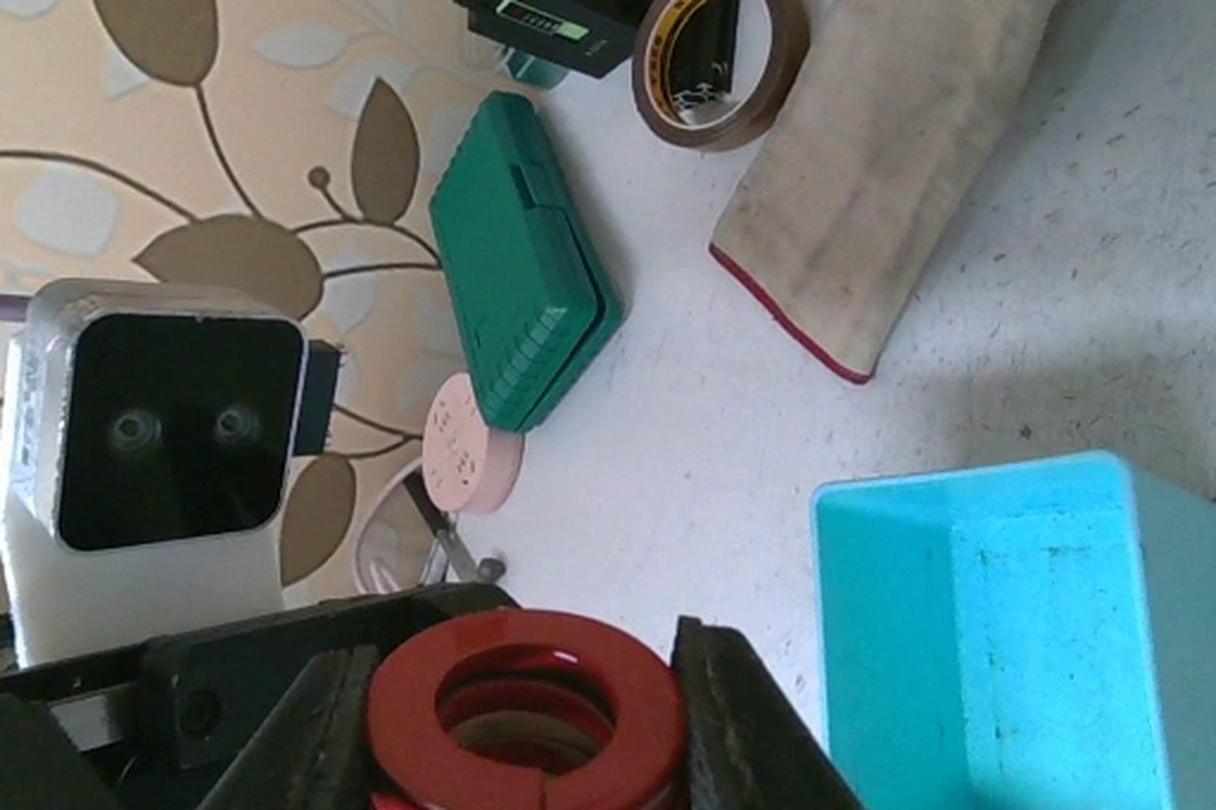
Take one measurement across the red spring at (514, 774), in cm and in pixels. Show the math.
Physical span ≈ 2.4 cm
Edges: (383, 774), (680, 774)
Span in the image = 680 - 383 = 297 px
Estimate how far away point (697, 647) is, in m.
0.084
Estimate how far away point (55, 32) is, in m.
0.600
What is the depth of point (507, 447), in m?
0.627
